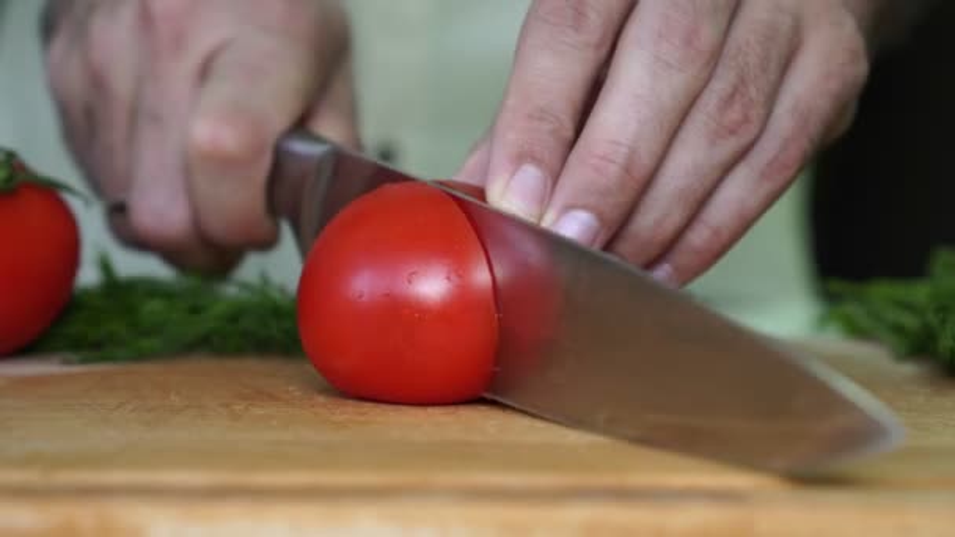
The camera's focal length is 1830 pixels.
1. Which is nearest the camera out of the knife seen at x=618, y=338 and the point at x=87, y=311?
The knife seen at x=618, y=338.
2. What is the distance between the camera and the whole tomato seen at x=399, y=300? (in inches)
21.4 in.
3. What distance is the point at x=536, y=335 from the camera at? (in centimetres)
54.4 cm.
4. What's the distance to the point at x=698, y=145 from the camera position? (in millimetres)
593 mm.
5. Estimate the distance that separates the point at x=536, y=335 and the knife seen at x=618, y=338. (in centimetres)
3.5 cm.
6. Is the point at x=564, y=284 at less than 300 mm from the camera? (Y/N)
N.
